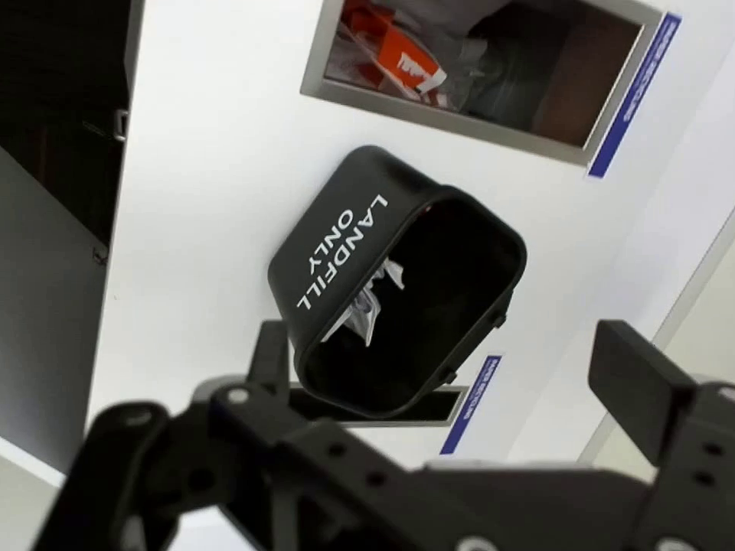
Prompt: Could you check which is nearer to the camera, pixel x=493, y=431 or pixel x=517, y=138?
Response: pixel x=517, y=138

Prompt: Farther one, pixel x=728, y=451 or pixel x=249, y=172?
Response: pixel x=249, y=172

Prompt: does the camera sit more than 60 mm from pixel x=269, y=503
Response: Yes.

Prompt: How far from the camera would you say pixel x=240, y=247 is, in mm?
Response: 543

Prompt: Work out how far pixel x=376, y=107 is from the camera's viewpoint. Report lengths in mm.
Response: 531

